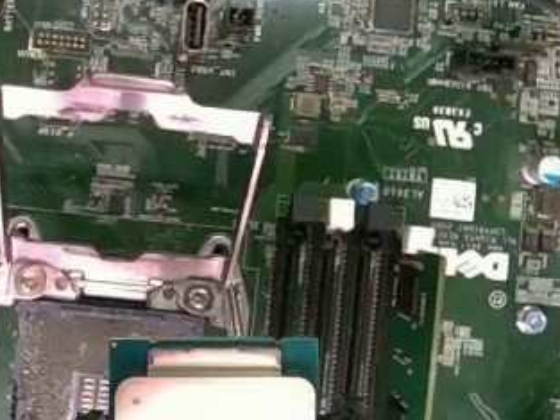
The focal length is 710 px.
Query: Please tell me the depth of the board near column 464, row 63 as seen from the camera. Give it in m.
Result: 0.210 meters
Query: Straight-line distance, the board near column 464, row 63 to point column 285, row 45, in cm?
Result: 5.1 centimeters
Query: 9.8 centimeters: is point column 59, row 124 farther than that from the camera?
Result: yep
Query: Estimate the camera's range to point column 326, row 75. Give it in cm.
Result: 20.7 centimeters
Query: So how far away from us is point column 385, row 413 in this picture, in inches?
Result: 8.0 inches
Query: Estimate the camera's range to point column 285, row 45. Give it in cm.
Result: 20.5 centimeters
